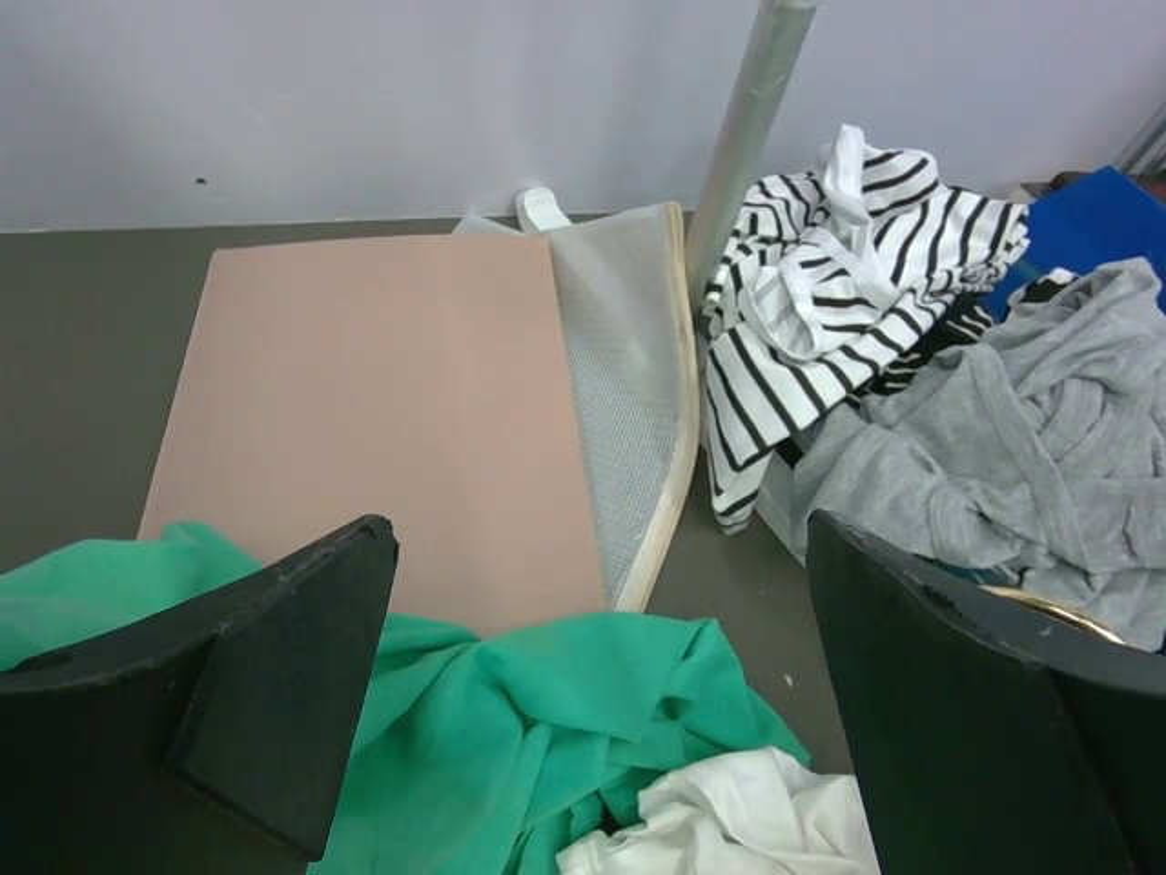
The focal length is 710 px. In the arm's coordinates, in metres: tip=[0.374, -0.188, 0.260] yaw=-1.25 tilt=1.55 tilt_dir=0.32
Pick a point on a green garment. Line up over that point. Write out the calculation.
Green garment: pixel (492, 730)
Going straight down, the gripper lands at: (523, 753)
Offset right in the image ≈ -0.013 m
Offset up in the image ≈ 0.006 m
Image right, in the arm's axes = (cos(yaw), sin(yaw)) = (cos(-1.25), sin(-1.25)) = (0.315, -0.949)
Image up, in the arm's axes = (-sin(yaw), cos(yaw)) = (0.949, 0.315)
Move = offset right * image right + offset up * image up = -0.013 * (0.315, -0.949) + 0.006 * (0.949, 0.315) = (0.002, 0.014) m
Target = tip + move = (0.374, -0.188) + (0.002, 0.014) = (0.376, -0.174) m
Distance to move = sqrt(0.002^2 + 0.014^2) = 0.014 m
Lined up already (within 0.02 m)? 0.014 < 0.02, so yes
